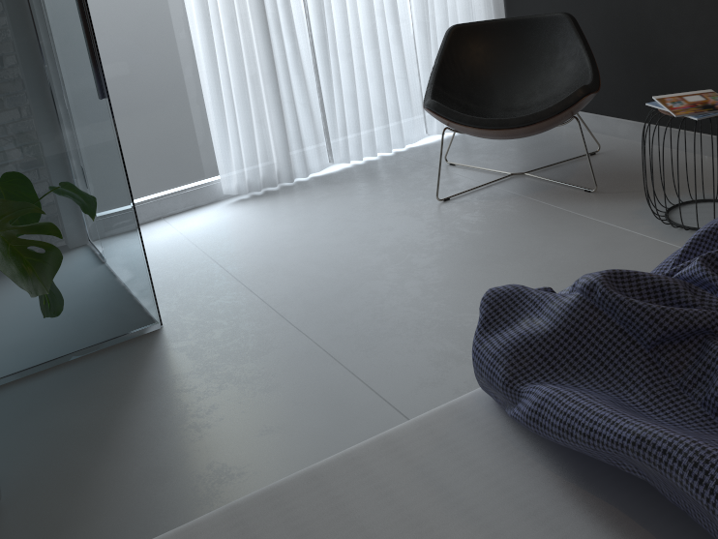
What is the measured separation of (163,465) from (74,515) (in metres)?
0.24

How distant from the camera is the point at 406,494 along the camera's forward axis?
1.36 meters

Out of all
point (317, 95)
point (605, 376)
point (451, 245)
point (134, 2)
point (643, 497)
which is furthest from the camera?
point (317, 95)

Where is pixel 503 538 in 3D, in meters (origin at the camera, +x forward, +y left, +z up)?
(1.24, -0.20, -0.37)

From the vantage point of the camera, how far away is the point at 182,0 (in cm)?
397

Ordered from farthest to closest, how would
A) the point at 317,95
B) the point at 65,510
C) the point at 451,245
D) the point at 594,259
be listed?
the point at 317,95 > the point at 451,245 > the point at 594,259 > the point at 65,510

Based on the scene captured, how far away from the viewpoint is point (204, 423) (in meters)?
2.45

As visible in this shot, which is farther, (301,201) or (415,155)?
(415,155)

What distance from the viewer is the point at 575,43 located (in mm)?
3883

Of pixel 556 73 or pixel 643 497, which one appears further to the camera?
pixel 556 73

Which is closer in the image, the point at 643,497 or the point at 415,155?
the point at 643,497

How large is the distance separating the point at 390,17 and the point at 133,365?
2447 millimetres

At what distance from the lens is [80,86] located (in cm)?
267

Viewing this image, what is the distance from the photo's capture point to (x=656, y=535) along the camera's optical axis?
1.21 m

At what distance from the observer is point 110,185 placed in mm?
2813

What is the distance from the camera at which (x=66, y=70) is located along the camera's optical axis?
8.64ft

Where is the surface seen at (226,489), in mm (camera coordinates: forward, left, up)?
(2164, 324, -532)

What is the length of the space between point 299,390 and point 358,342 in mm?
299

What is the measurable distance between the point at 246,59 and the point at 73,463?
2339 mm

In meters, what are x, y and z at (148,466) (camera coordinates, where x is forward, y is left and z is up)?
(2.30, 0.55, -0.51)

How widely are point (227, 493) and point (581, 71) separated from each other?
8.40 feet

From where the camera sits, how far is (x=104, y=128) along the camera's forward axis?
2.75 metres

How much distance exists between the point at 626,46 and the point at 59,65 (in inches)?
106
